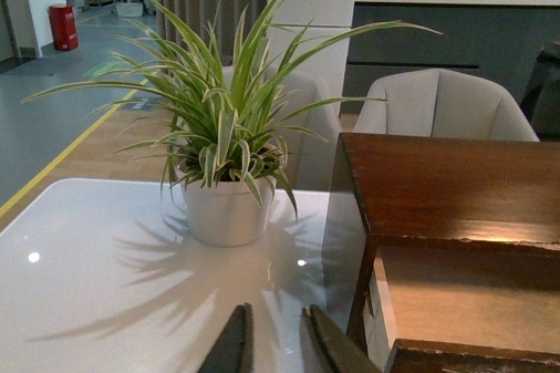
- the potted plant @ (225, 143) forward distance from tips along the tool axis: 37.7 centimetres
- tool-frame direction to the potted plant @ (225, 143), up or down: down
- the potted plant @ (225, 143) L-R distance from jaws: 1.6 centimetres left
